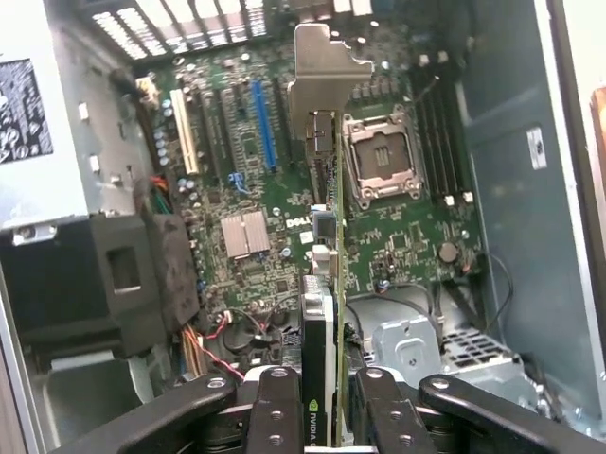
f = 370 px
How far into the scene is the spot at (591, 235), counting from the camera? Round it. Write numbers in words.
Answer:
ten inches
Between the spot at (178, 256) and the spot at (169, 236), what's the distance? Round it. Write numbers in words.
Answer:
one inch
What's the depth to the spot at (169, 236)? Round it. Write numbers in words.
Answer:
thirteen inches
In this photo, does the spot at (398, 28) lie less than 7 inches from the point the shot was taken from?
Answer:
nope
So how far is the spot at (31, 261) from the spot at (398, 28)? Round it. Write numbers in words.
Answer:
sixteen inches
